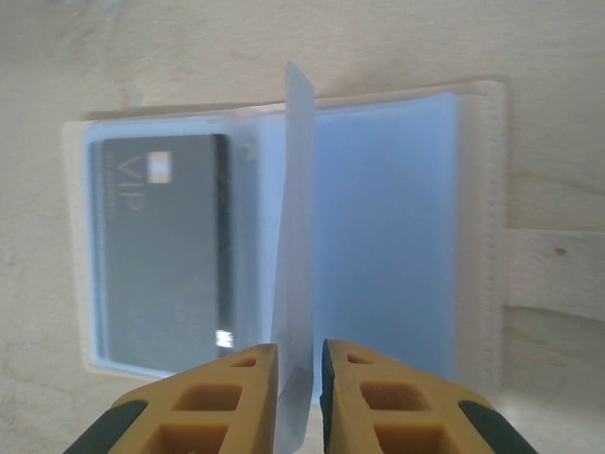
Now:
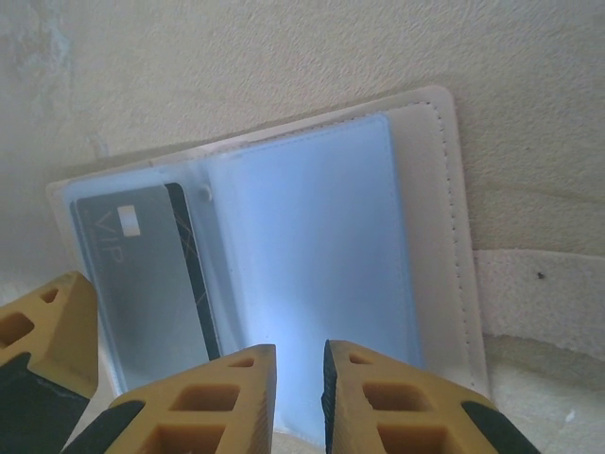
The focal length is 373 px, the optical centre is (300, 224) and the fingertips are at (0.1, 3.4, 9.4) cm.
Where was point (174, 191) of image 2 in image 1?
[220, 142]
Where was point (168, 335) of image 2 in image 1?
[176, 290]
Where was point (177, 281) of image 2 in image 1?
[200, 233]
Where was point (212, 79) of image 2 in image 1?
[275, 48]
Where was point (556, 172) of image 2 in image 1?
[580, 168]
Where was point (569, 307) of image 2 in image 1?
[584, 279]
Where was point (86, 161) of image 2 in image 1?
[110, 108]
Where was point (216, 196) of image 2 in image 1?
[260, 156]
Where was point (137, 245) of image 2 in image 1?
[161, 193]
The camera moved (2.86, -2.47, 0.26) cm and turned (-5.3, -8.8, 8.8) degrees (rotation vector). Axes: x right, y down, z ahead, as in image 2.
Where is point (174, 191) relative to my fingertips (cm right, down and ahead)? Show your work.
In image 1: (220, 142)
Lens distortion: small
With the camera's turn undone = (220, 142) rotated by (5.3, 8.8, -8.8) degrees = (263, 116)
Disparity in x = 263 - 174 = 89 px
Pixels from centre = 263 - 300 = -37 px
Depth = (focal length * move right - pixels from centre * move ahead) / disparity = (373 * 2.86 - (-37) * 0.26) / 89 = (1066.78 - (-9.62)) / 89 = 1076.4 / 89 = 12.1 cm
Right of the camera = (x - centre x) * depth / focal length = (174 - 300) * 12.1 / 373 = -4.1 cm
Down from the camera = (y - centre y) * depth / focal length = (191 - 224) * 12.1 / 373 = -1.1 cm
From the fingertips = (right, down, depth) - fingertips = (-4.1, -1.1, 12.1) - (0.1, 3.4, 9.4) = (-4.2, -4.5, 2.7) cm
If I closed now, would that point be between the fingertips? no
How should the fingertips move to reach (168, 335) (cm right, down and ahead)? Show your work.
In image 1: (176, 290)
Lens distortion: small
With the camera's turn undone = (176, 290) rotated by (5.3, 8.8, -8.8) degrees = (246, 266)
Disparity in x = 246 - 168 = 78 px
Pixels from centre = 246 - 300 = -54 px
Depth = (focal length * move right - pixels from centre * move ahead) / disparity = (373 * 2.86 - (-54) * 0.26) / 78 = (1066.78 - (-14.04)) / 78 = 1080.82 / 78 = 13.9 cm
Right of the camera = (x - centre x) * depth / focal length = (168 - 300) * 13.9 / 373 = -4.9 cm
Down from the camera = (y - centre y) * depth / focal length = (335 - 224) * 13.9 / 373 = 4.1 cm
From the fingertips = (right, down, depth) - fingertips = (-4.9, 4.1, 13.9) - (0.1, 3.4, 9.4) = (-5.0, 0.7, 4.5) cm
If I closed now, would that point be between the fingertips? no
